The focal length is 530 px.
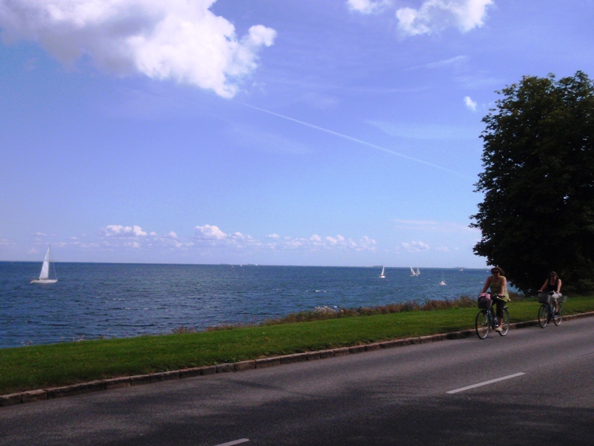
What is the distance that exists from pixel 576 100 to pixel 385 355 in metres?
25.6

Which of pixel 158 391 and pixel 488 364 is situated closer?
pixel 158 391

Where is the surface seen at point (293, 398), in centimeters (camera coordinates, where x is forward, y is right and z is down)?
(739, -5, 245)

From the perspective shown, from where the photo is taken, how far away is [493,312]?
583 inches

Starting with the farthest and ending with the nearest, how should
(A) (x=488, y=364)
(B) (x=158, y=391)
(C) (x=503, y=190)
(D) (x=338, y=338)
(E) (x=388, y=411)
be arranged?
(C) (x=503, y=190), (D) (x=338, y=338), (A) (x=488, y=364), (B) (x=158, y=391), (E) (x=388, y=411)

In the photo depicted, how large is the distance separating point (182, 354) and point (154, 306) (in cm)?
3844

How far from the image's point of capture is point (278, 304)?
158 ft

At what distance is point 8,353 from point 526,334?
13466 mm

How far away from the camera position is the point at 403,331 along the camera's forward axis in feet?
47.3

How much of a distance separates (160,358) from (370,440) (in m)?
5.74

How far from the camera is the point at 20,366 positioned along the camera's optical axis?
926 cm

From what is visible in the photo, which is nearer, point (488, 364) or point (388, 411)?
point (388, 411)

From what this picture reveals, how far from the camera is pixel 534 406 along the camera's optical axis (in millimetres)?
6797

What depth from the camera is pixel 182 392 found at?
7.99 m

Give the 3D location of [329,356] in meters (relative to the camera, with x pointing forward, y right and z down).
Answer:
(11.55, 0.70, 2.90)

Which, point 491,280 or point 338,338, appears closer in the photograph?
point 338,338

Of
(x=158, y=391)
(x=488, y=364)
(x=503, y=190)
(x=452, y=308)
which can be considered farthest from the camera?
(x=503, y=190)

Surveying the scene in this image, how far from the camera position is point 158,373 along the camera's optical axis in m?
9.05

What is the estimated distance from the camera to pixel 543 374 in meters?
8.98

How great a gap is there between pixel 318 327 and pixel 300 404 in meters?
8.55

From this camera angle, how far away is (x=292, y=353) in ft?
36.6

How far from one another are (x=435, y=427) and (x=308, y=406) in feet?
5.75

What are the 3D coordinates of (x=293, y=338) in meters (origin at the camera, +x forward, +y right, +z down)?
(12.74, -0.08, 2.78)
